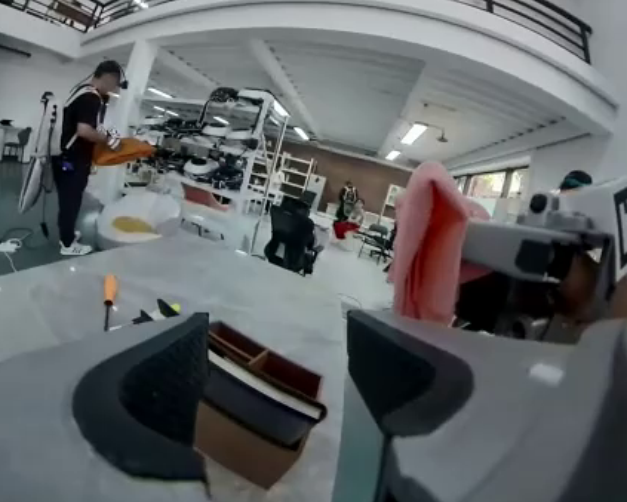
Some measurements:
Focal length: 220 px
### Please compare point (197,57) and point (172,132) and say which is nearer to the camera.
Point (172,132)

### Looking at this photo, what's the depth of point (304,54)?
Roughly 2.20 metres

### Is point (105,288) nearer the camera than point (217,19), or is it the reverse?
Point (105,288)

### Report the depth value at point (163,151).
Roughly 2.15 metres

